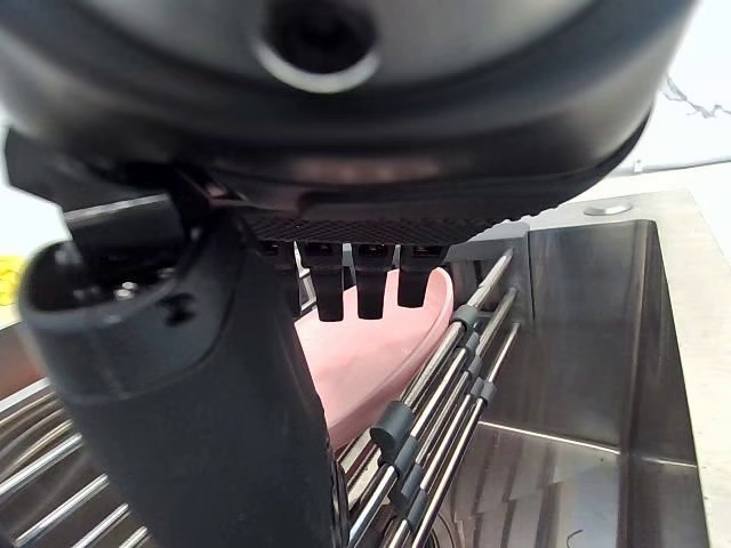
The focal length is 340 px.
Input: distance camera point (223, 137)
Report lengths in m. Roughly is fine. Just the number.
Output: 0.05
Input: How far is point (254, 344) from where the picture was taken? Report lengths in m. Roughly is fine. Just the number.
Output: 0.06
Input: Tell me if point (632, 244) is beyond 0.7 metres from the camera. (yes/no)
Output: No.
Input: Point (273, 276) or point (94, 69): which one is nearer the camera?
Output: point (94, 69)
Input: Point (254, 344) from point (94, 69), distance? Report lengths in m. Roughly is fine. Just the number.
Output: 0.04
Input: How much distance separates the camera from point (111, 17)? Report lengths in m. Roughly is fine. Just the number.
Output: 0.04
